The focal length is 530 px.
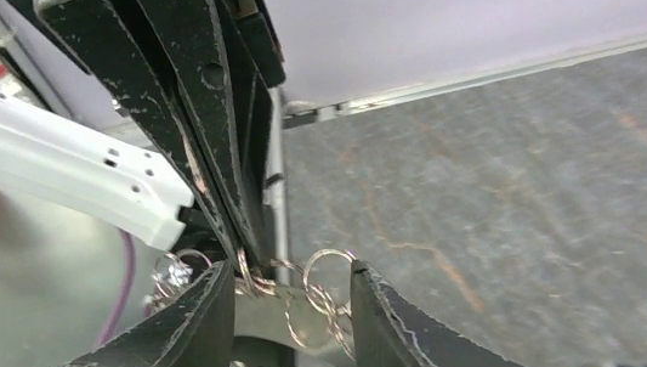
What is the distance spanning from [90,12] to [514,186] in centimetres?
46.7

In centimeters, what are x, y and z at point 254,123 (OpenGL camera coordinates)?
(-3.0, 2.6, -22.9)

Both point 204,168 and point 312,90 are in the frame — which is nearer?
point 204,168

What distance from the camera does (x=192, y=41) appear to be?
0.168 m

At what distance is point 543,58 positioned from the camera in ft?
2.255

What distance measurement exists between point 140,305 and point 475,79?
471mm

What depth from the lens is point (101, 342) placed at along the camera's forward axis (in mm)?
510

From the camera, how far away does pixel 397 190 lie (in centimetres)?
56.5

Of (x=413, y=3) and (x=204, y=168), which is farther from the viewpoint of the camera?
(x=413, y=3)

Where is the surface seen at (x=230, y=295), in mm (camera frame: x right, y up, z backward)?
(-23, -28, -127)

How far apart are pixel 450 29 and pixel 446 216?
273 mm

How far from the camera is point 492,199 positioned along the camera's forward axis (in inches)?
20.95

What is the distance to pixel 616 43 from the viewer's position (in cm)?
64.9

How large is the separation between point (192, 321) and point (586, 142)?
0.551m

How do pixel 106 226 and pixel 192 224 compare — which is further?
pixel 106 226

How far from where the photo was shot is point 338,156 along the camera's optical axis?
617 millimetres

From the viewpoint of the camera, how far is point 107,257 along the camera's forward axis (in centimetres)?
58.5
